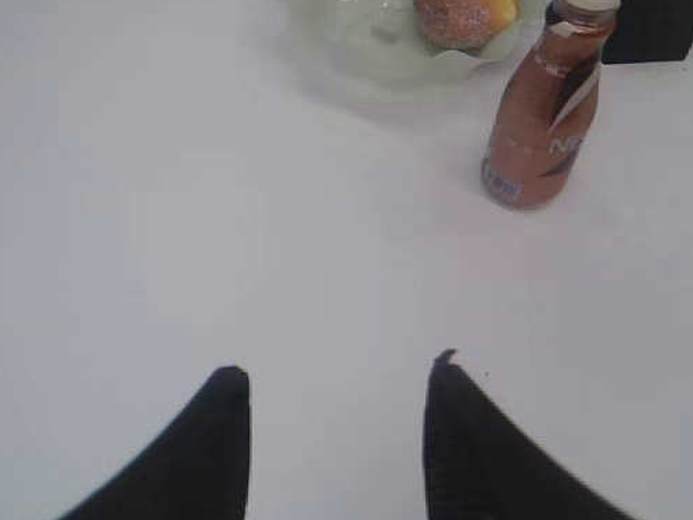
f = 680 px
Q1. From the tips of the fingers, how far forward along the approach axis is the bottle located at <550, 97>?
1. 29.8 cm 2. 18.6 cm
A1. 1

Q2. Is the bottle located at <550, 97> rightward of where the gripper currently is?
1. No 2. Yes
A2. 2

